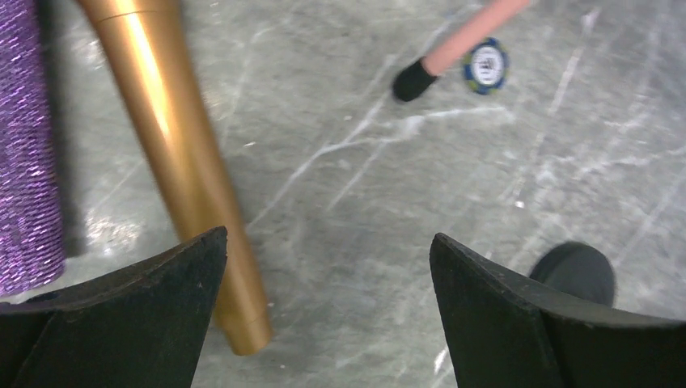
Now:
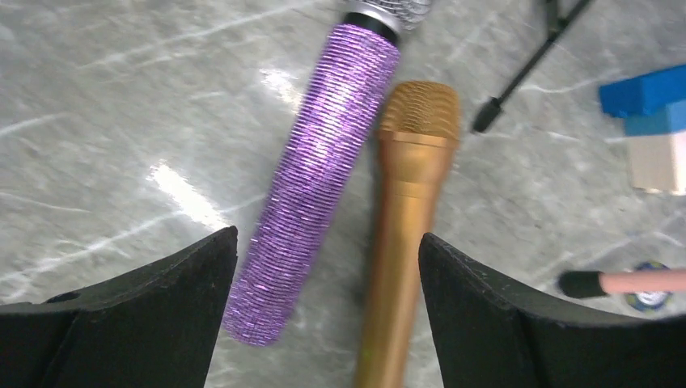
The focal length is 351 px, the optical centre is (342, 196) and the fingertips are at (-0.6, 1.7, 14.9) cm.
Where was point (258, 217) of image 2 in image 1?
out of view
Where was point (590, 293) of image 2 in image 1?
[423, 85]
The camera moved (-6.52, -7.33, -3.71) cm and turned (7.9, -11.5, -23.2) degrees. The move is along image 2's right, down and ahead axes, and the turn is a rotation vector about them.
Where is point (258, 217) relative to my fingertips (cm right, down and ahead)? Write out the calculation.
In image 1: out of view, so can't triangulate
Depth: about 22.2 cm
Right of the camera = (x - centre x) * depth / focal length = (258 - 342) * 22.2 / 351 = -5.3 cm
Down from the camera = (y - centre y) * depth / focal length = (217 - 196) * 22.2 / 351 = 1.3 cm
Offset = (right, down, depth) - fingertips = (-5.3, 1.3, 22.2) - (-0.6, 1.7, 14.9) = (-4.7, -0.4, 7.3) cm
Between the fingers? no
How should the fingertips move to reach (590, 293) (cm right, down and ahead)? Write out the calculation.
In image 1: (423, 85)
Lens distortion: small
Without the rotation = (423, 85) rotated by (-7.9, 11.5, 23.2) degrees = (527, 186)
Shift in y = 186 - 293 = -107 px
Pixels from centre = 186 - 196 = -10 px
Depth = (focal length * move down - pixels from centre * move ahead) / shift = (351 * (-7.33) - (-10) * (-3.71)) / (-107) = (-2572.83 - 37.1) / (-107) = -2609.93 / (-107) = 24.4 cm
Right of the camera: about 17.6 cm
Down from the camera: about 6.9 cm
Offset = (right, down, depth) - fingertips = (17.6, 6.9, 24.4) - (-0.6, 1.7, 14.9) = (18.2, 5.2, 9.5) cm
Between the fingers? no
